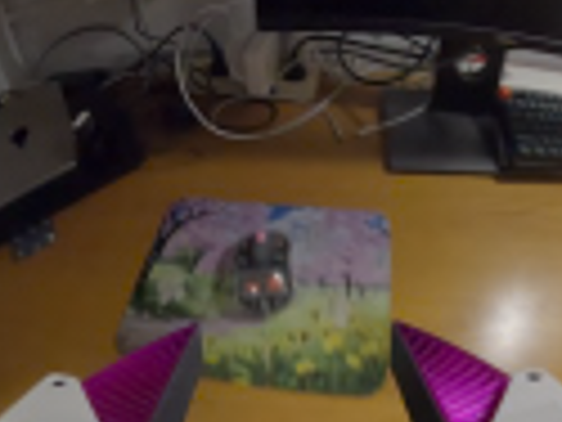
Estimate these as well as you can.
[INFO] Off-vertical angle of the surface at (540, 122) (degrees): 75
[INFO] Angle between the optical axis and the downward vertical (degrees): 40
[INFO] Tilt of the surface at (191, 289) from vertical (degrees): 88
